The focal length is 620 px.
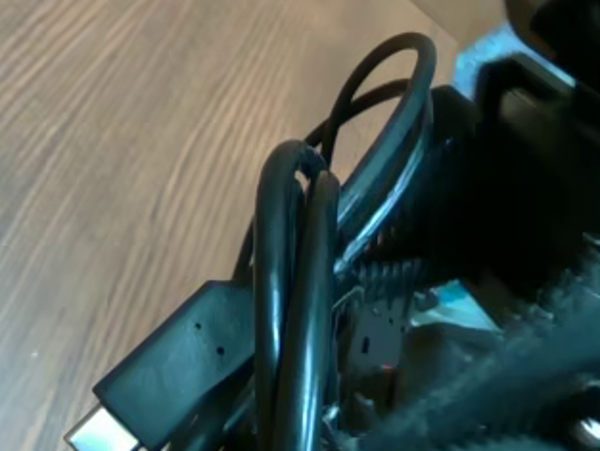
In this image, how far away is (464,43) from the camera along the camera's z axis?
853 millimetres

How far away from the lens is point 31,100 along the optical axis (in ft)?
1.59

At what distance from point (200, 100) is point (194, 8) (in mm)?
105

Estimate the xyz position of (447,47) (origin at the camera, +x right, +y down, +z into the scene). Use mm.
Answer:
(199, -241, 843)

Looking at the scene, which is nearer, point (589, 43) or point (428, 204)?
point (589, 43)

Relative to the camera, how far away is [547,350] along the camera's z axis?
0.406 feet

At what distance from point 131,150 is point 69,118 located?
2.14 inches

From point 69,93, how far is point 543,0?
0.45 metres

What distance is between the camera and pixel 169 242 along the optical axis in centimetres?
50.8

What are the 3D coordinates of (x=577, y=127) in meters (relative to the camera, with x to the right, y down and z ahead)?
(0.071, -0.025, 0.159)

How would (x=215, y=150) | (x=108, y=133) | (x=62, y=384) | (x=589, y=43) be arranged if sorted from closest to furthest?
(x=589, y=43) < (x=62, y=384) < (x=108, y=133) < (x=215, y=150)

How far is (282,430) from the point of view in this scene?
0.255ft

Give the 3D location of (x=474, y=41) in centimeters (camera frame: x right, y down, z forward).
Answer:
(23.6, -24.9, 84.5)

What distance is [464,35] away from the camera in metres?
0.84

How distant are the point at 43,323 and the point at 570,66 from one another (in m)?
0.39

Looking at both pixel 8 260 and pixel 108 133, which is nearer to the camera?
pixel 8 260

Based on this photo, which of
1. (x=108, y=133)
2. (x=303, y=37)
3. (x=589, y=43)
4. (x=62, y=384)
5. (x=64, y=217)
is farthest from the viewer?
(x=303, y=37)

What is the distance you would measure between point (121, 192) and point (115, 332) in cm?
11.3

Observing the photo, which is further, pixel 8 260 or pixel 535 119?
pixel 8 260

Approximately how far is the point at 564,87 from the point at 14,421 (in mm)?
383

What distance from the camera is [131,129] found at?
1.726ft

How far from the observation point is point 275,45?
0.66 m

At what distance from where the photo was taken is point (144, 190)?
51.2 centimetres
